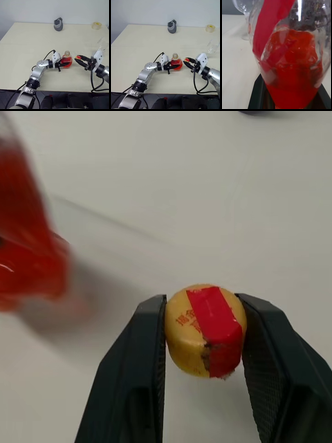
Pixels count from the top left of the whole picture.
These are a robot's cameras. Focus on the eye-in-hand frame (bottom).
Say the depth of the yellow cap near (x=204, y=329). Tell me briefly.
Estimated at 77 mm.
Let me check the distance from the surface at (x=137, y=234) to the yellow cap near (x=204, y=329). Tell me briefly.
192 mm
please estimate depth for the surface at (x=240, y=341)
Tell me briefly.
It's roughly 77 mm from the lens.
